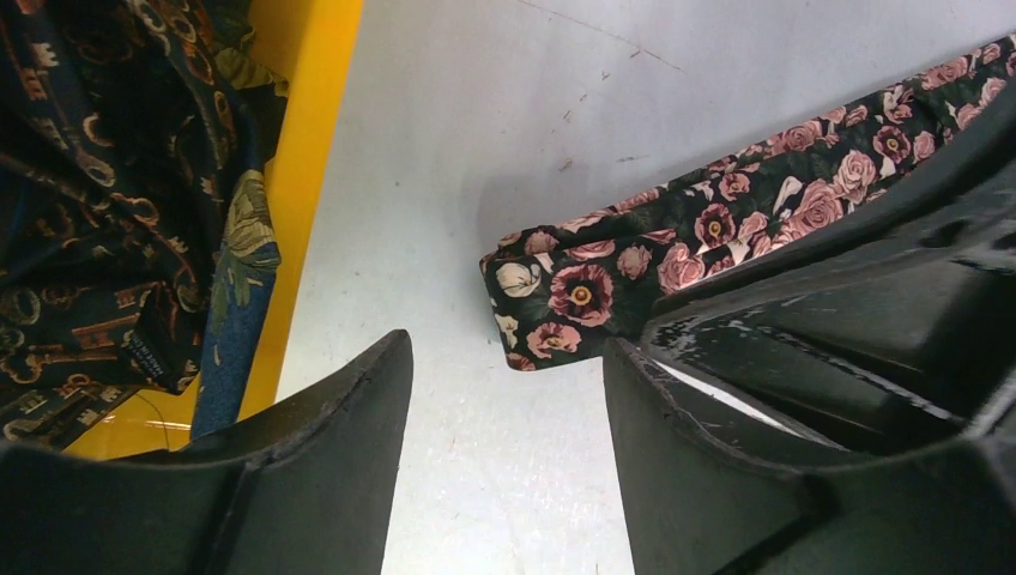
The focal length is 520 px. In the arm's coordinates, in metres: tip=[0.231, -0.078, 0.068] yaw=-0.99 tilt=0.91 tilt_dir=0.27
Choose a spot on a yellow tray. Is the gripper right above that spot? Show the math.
Yellow tray: at (304, 29)
Where the gripper would land: (448, 327)
Offset right in the image ≈ -0.052 m
Offset up in the image ≈ 0.083 m
Image right, in the arm's axes = (cos(yaw), sin(yaw)) = (cos(-0.99), sin(-0.99)) = (0.549, -0.836)
Image up, in the arm's axes = (-sin(yaw), cos(yaw)) = (0.836, 0.549)
Move = offset right * image right + offset up * image up = -0.052 * (0.549, -0.836) + 0.083 * (0.836, 0.549) = (0.041, 0.089) m
Goal = tip + move = (0.231, -0.078) + (0.041, 0.089) = (0.272, 0.011) m
Distance to move = sqrt(0.041^2 + 0.089^2) = 0.098 m
Lined up (within 0.02 m)? 0.098 >= 0.02, so no
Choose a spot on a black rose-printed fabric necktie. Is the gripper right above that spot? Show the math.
Black rose-printed fabric necktie: at (580, 274)
Where the gripper would land: (448, 327)
Offset right in the image ≈ 0.037 m
Offset up in the image ≈ 0.021 m
Image right, in the arm's axes = (cos(yaw), sin(yaw)) = (cos(-0.99), sin(-0.99)) = (0.549, -0.836)
Image up, in the arm's axes = (-sin(yaw), cos(yaw)) = (0.836, 0.549)
Move = offset right * image right + offset up * image up = 0.037 * (0.549, -0.836) + 0.021 * (0.836, 0.549) = (0.038, -0.019) m
Goal = tip + move = (0.231, -0.078) + (0.038, -0.019) = (0.269, -0.097) m
Distance to move = sqrt(0.038^2 + (-0.019)^2) = 0.042 m
Lined up (within 0.02 m)? 0.042 >= 0.02, so no
